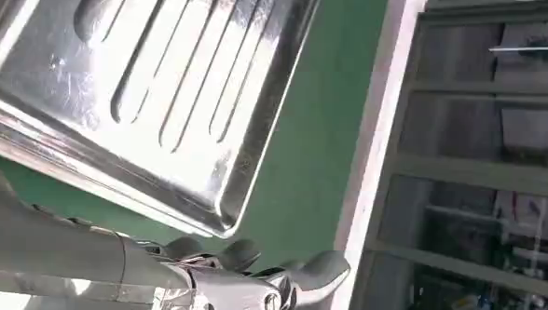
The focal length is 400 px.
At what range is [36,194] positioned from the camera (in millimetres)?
295

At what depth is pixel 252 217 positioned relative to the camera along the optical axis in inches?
20.98

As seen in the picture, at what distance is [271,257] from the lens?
0.582 meters

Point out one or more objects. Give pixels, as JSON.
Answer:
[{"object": "tray", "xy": [156, 60]}]

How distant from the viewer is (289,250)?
2.034ft
